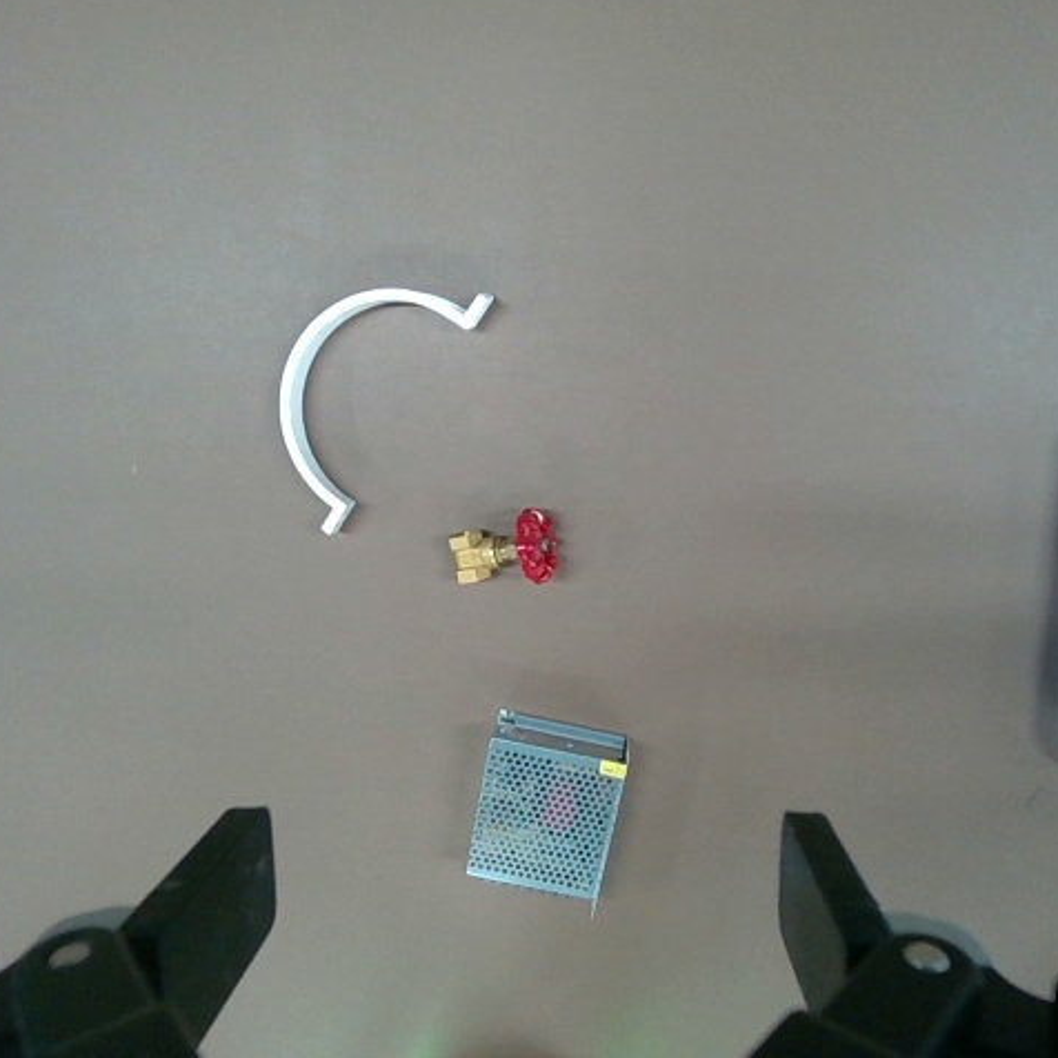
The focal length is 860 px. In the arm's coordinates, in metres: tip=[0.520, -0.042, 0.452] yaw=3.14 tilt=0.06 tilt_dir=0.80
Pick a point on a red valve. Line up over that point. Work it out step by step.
Red valve: at (536, 541)
Where the gripper would land: (591, 538)
Gap right in the picture ~ -0.036 m
Gap up in the picture ~ 0.004 m
Picture right, in the arm's axes = (cos(yaw), sin(yaw)) = (cos(3.14), sin(3.14)) = (-1.000, 0.002)
Picture up, in the arm's axes = (-sin(yaw), cos(yaw)) = (-0.002, -1.000)
Move = gap right * picture right + gap up * picture up = -0.036 * (-1.000, 0.002) + 0.004 * (-0.002, -1.000) = (0.036, -0.004) m
Target = tip + move = (0.520, -0.042) + (0.036, -0.004) = (0.556, -0.046) m
Length of the move = sqrt(0.036**2 + (-0.004)**2) = 0.036 m
Already lined up (within 0.02 m)? 0.036 >= 0.02, so no
